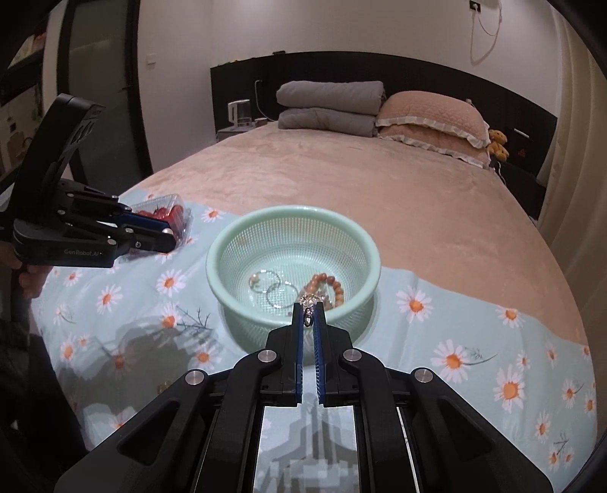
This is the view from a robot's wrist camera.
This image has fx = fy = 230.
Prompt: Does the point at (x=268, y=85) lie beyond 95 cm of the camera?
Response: Yes.

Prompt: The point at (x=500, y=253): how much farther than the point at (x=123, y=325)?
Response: Approx. 12.0 cm.

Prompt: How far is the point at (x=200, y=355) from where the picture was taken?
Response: Approx. 24.4 cm.

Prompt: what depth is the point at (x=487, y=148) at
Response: Approx. 87.8 cm.

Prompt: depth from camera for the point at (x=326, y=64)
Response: Approx. 130.0 cm.

